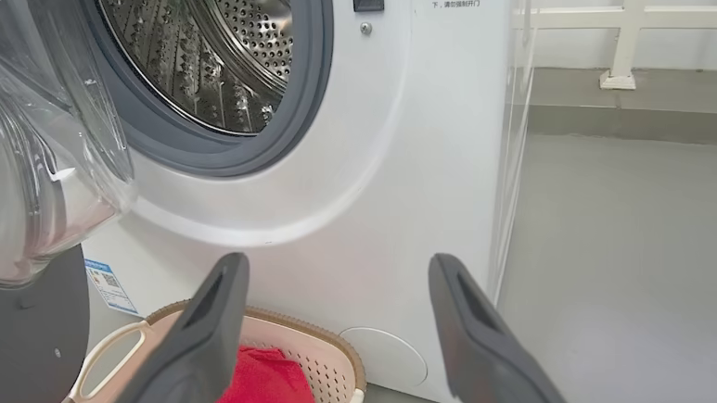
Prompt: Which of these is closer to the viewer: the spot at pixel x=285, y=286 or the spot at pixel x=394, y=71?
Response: The spot at pixel x=394, y=71.

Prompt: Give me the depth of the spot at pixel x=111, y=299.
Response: 70.9 centimeters.

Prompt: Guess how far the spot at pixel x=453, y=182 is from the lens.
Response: 36.8 centimeters.

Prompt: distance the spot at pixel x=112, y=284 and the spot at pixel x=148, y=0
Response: 43.9 centimeters.

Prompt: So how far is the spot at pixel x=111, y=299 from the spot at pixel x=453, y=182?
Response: 61.2 centimeters.

